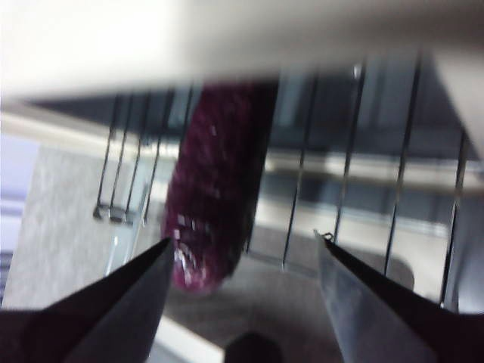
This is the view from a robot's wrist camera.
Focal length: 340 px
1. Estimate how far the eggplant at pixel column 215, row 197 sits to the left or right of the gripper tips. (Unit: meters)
0.015 meters to the left
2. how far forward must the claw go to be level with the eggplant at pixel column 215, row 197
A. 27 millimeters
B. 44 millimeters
A
